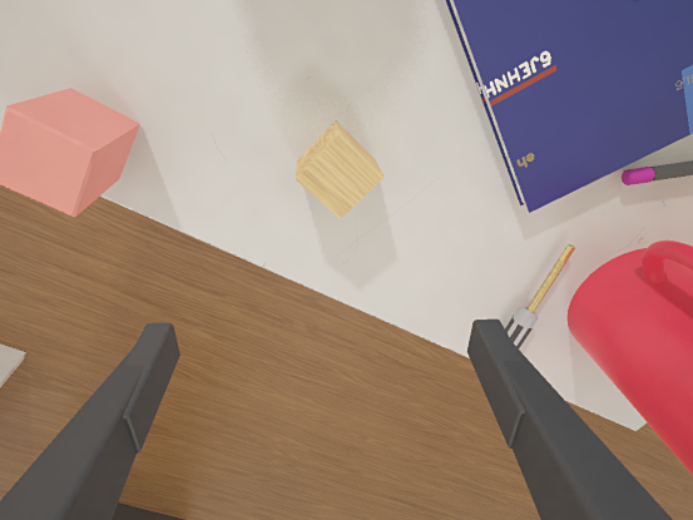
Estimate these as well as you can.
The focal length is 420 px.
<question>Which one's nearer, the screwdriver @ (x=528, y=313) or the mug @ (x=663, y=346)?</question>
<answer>The mug</answer>
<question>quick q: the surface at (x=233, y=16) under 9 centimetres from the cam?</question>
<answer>No</answer>
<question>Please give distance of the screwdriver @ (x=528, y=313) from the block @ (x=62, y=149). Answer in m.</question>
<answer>0.272 metres</answer>
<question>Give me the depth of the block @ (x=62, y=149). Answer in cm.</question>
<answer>16.1 centimetres</answer>
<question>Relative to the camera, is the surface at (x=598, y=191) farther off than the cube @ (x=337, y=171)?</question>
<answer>Yes</answer>
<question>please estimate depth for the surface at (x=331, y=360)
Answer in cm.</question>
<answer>134.2 centimetres</answer>
